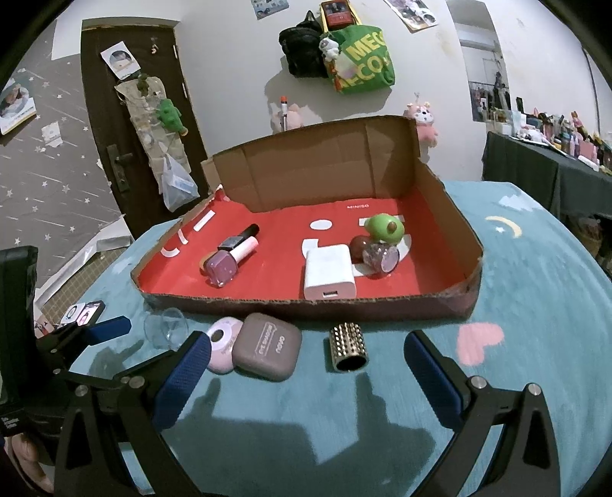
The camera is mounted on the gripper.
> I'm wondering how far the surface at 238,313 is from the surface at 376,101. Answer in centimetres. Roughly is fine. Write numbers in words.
one hundred thirty-one centimetres
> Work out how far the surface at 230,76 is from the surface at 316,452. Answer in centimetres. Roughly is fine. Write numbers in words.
one hundred sixty-eight centimetres
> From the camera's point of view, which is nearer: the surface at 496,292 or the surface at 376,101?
the surface at 496,292
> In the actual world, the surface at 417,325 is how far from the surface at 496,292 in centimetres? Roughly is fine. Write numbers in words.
nine centimetres
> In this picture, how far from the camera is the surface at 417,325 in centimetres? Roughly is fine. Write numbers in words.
seventeen centimetres
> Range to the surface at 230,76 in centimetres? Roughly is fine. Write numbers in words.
one hundred six centimetres
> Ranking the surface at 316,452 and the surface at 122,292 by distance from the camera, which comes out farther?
the surface at 122,292
